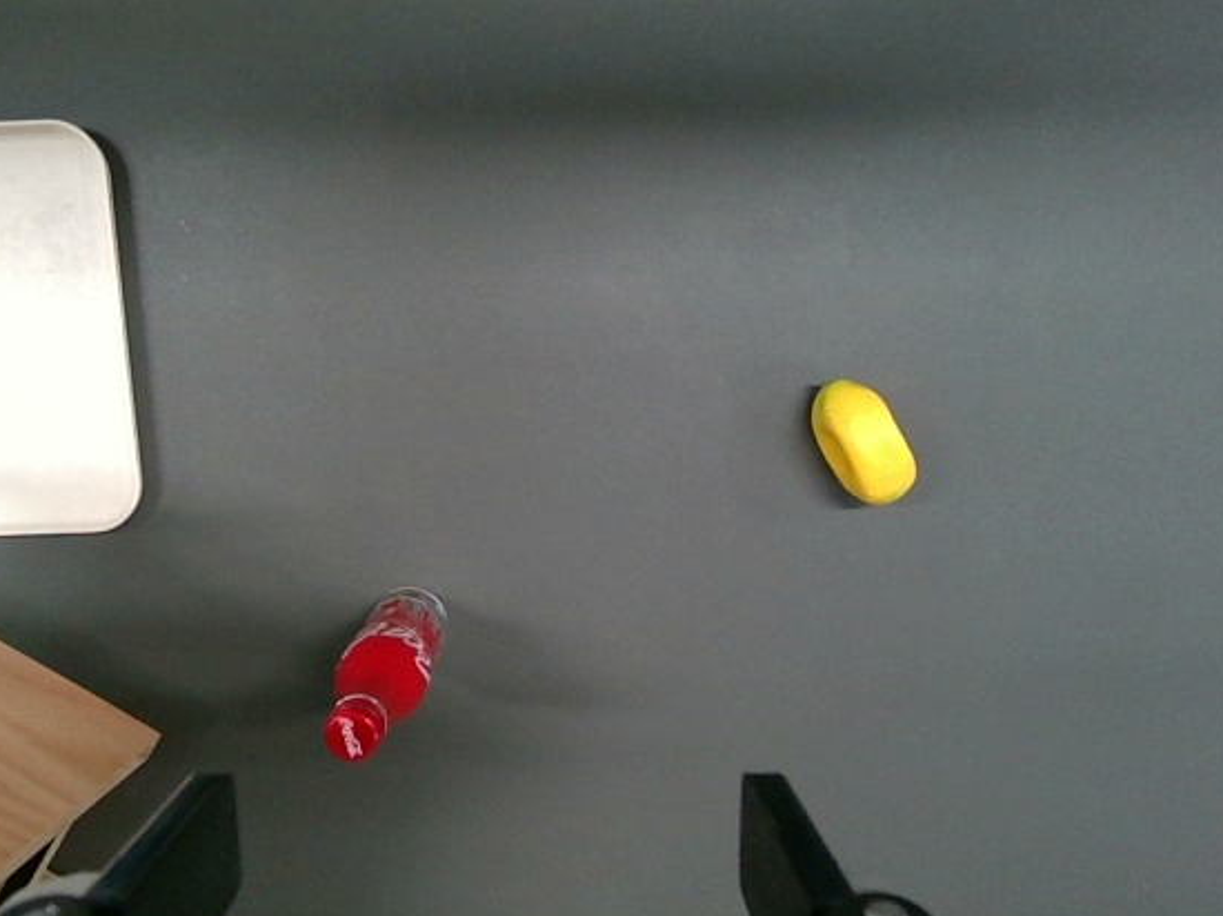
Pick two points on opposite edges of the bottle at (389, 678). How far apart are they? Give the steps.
Real size ≈ 5.2 cm
Edge pixels: (346, 649), (422, 700)
Size in pixels = √((422 − 346)² + (700 − 649)²) = 92 px
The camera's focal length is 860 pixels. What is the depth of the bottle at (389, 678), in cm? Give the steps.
Distance = focal length × real size / size in pixels = 860 × 5.2 / 92 = 48.6 cm
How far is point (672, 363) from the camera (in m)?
0.579
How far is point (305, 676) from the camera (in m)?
0.612
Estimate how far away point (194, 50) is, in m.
0.548
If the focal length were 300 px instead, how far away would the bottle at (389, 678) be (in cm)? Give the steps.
Distance = focal length × real size / size in pixels = 300 × 5.2 / 92 = 17.0 cm
